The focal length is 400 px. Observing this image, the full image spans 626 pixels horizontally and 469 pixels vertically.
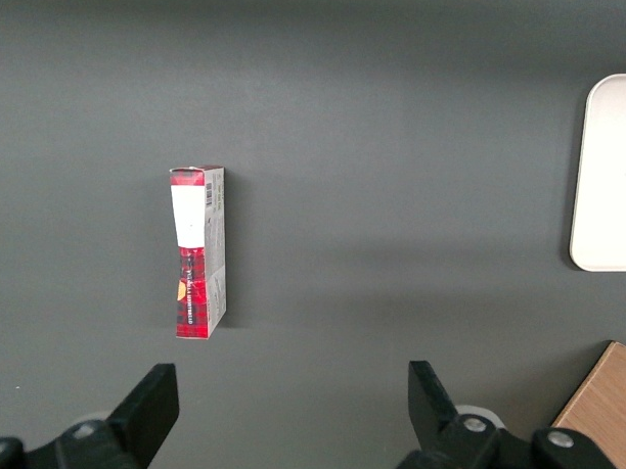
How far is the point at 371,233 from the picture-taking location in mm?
550

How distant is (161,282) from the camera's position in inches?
22.11

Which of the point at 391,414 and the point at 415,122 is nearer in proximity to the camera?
the point at 415,122

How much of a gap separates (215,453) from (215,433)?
3.3 cm

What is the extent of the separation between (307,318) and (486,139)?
1.142ft

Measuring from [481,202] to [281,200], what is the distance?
274 mm

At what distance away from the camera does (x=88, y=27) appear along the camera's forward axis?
50.4 centimetres

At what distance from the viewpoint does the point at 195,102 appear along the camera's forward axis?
0.52 m

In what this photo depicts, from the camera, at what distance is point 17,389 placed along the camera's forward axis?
58.8 cm

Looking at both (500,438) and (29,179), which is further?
(29,179)

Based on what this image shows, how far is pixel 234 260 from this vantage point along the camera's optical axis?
1.832 ft

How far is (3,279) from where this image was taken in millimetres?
559

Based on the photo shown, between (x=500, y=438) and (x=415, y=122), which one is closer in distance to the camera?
(x=500, y=438)

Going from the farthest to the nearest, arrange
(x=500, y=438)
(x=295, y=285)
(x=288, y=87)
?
(x=295, y=285)
(x=288, y=87)
(x=500, y=438)

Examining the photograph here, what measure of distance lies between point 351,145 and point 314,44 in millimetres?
135

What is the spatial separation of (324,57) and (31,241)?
47.0 cm

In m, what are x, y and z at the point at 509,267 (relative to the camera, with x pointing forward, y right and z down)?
(0.557, 0.280, 0.047)

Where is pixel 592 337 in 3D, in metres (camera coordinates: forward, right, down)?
(0.576, 0.414, 0.153)

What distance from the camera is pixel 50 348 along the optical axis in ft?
1.90

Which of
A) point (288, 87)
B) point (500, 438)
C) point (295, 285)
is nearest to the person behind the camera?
point (500, 438)

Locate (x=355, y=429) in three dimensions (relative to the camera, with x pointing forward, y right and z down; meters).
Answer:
(0.601, 0.065, 0.299)

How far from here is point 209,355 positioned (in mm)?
581

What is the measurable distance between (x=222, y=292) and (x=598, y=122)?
0.55 metres
